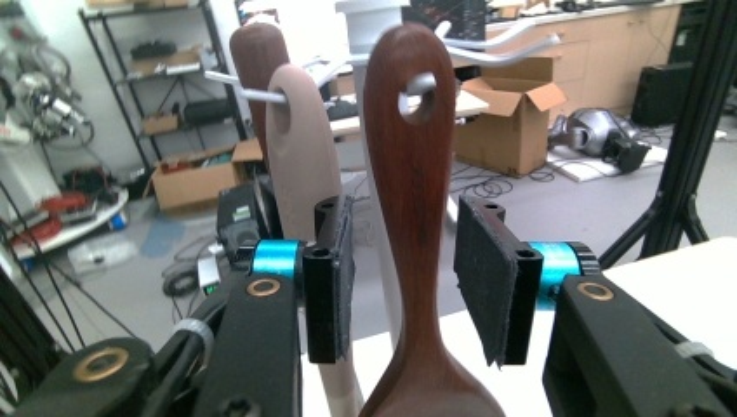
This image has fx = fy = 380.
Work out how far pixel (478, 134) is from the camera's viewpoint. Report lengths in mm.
2448
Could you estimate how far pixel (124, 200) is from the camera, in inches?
97.3
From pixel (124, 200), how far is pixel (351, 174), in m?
1.527
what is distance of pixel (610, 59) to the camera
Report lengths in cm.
282.7
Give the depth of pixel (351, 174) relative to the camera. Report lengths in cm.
274.1
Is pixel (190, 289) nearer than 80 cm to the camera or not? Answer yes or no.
No.
